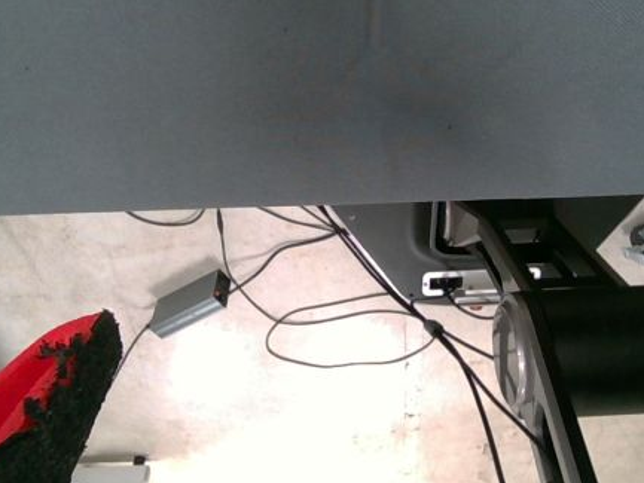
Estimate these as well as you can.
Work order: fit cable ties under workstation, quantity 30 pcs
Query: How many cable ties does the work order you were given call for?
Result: 30 pcs
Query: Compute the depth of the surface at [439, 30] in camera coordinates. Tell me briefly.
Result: About 19.6 cm.
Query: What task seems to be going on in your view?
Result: No clear task is under way, though you seem to be looking at the cables and equipment below a grey panel.
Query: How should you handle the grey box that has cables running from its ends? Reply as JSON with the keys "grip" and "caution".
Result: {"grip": "Hold the box by its sides, away from the cable ends", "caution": "Move it slowly and don't pull on the cables, as they may be plugged in"}
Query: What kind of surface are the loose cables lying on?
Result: They are lying on a pale, slightly stained floor that looks like concrete.
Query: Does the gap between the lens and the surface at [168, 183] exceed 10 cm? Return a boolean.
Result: True
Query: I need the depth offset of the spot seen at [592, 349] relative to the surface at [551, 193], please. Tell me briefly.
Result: 24.4 cm, approximately.
